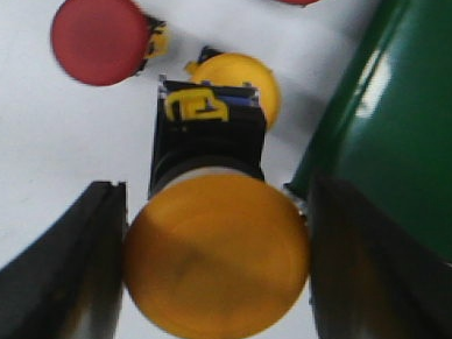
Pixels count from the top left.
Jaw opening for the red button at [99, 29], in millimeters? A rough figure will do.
38 millimeters
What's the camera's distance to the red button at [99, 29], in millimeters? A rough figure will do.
222 millimeters
